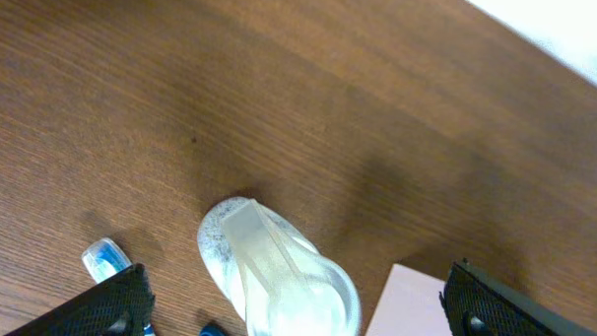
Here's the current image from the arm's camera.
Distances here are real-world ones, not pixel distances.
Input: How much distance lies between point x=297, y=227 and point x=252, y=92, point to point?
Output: Approximately 119 millimetres.
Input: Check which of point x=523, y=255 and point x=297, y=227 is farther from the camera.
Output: Farther: point x=523, y=255
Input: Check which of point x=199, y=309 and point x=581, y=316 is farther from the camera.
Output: Probably point x=581, y=316.
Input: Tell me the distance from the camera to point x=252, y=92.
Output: Somewhere near 269 millimetres.
